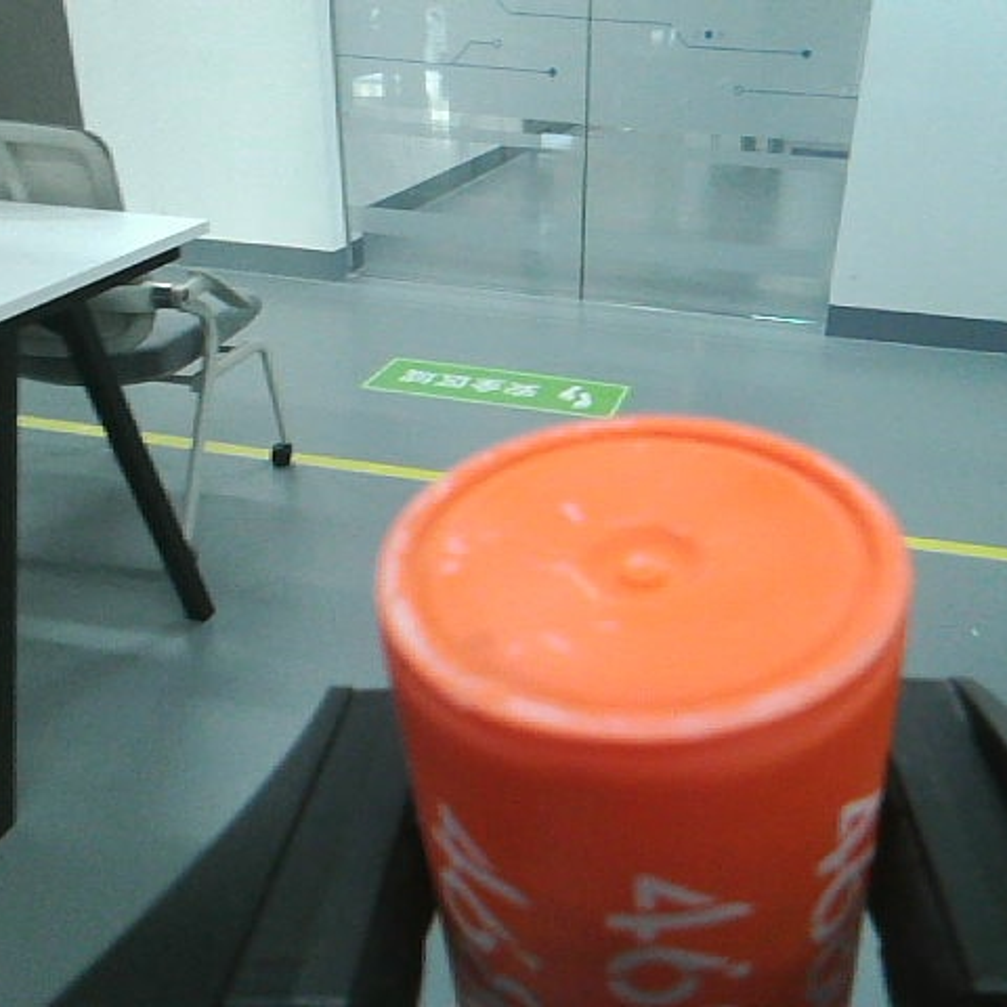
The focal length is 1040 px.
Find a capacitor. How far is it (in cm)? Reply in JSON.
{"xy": [643, 609], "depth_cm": 8.1}
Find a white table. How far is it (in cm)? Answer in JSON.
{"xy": [51, 240], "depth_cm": 152.3}
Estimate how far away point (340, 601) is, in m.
2.000
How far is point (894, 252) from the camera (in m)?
3.474
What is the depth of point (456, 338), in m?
3.418
